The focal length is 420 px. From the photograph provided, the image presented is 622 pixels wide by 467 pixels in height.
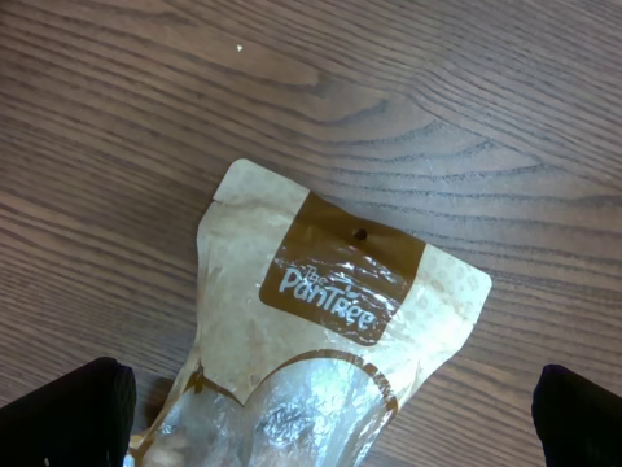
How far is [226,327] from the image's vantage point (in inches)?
8.17

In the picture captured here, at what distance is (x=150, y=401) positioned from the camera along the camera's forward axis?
25.1cm

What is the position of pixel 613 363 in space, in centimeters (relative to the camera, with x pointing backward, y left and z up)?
(-24.0, -18.0, -7.8)

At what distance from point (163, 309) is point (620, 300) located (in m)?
0.264

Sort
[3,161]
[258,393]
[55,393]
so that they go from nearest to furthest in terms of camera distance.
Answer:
[55,393] < [258,393] < [3,161]

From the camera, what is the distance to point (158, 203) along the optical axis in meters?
0.236

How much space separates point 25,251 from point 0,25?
0.120m

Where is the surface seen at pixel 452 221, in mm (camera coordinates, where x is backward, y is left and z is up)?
(-232, -80, 7)

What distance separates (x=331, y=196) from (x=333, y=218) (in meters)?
0.017

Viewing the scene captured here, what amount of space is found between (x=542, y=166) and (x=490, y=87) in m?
0.053

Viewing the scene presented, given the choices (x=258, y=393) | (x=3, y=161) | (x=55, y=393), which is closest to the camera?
(x=55, y=393)

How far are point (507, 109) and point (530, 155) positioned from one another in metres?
0.028

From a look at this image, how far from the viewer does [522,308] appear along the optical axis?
23.7cm

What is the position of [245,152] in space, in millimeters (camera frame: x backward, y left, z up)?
(-231, 35, 44)

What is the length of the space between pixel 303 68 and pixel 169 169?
91 mm

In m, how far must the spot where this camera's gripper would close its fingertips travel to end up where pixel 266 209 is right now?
0.133

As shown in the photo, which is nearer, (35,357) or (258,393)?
(258,393)

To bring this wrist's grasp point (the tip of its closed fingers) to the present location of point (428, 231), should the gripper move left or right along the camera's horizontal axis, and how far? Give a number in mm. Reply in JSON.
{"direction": "right", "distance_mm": 62}

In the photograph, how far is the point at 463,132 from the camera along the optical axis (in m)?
0.226

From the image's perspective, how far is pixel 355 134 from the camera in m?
0.228

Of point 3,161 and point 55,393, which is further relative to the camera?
point 3,161

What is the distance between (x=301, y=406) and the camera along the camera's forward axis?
8.63 inches

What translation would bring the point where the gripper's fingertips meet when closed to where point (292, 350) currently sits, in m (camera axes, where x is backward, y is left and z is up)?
(-0.123, 0.013, -0.026)

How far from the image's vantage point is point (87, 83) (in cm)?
23.0

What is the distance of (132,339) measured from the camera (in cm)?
24.6

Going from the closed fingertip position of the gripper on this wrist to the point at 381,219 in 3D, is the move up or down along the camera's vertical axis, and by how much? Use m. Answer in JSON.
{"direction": "up", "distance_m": 0.042}
